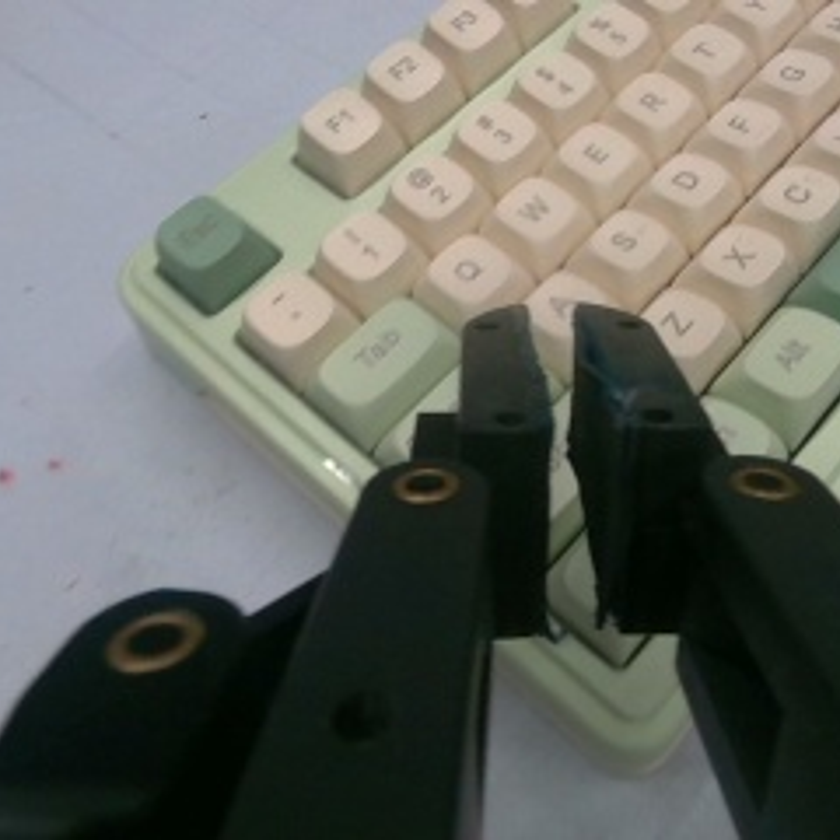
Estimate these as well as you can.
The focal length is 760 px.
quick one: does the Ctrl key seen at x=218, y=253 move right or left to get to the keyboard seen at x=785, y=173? right
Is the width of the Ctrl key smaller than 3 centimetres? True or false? true
